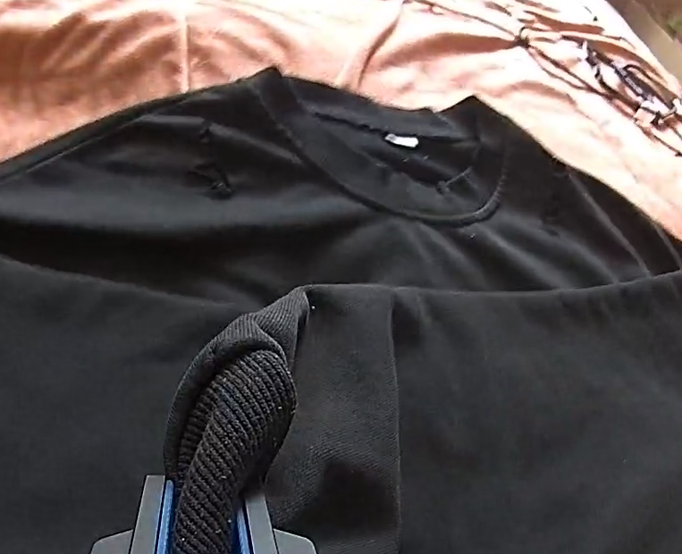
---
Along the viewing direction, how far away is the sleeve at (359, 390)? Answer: ~9 inches
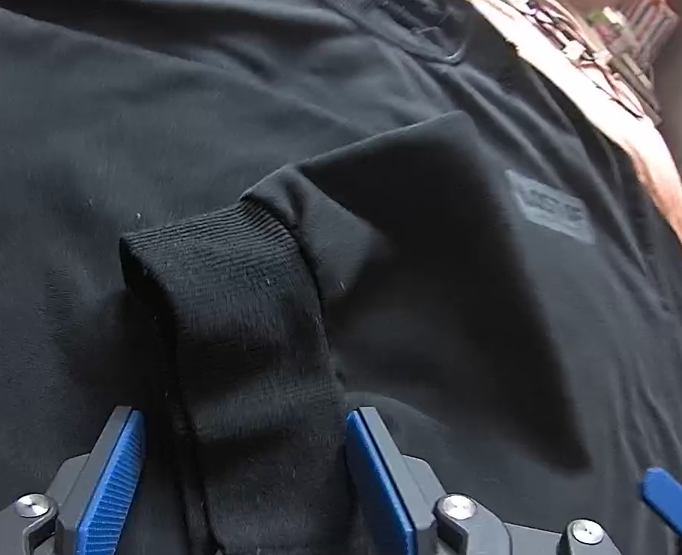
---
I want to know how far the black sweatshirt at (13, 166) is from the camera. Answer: ~5 inches
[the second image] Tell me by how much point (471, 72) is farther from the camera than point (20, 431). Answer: ~8 inches
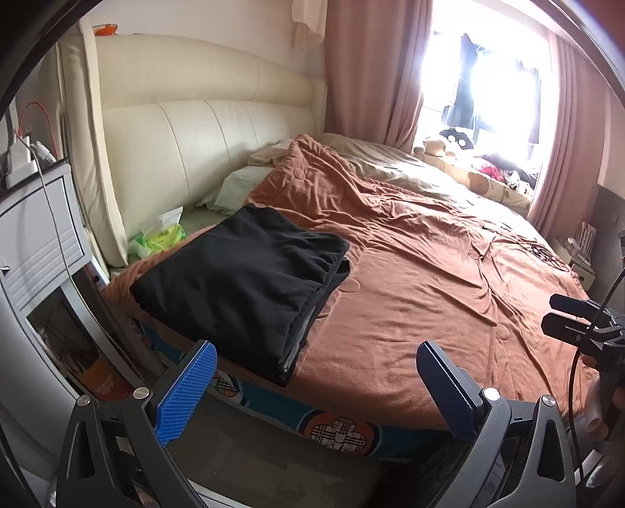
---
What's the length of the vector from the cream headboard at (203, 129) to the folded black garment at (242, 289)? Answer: ~26 inches
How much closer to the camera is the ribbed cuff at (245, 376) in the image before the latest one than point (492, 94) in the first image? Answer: 12 inches
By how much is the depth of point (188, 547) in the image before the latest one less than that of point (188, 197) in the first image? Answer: 7 inches
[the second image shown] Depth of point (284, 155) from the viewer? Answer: ~7 inches
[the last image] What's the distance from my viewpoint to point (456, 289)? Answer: ~21 inches
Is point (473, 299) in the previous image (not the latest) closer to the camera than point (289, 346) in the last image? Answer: Yes
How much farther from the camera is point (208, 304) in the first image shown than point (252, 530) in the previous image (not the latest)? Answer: 6 inches
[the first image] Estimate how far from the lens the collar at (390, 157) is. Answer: ~13 inches
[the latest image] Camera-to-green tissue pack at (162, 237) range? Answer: ~21 inches
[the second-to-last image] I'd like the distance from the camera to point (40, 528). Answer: ~2 inches
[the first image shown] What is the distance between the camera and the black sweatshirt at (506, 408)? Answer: ~11 inches
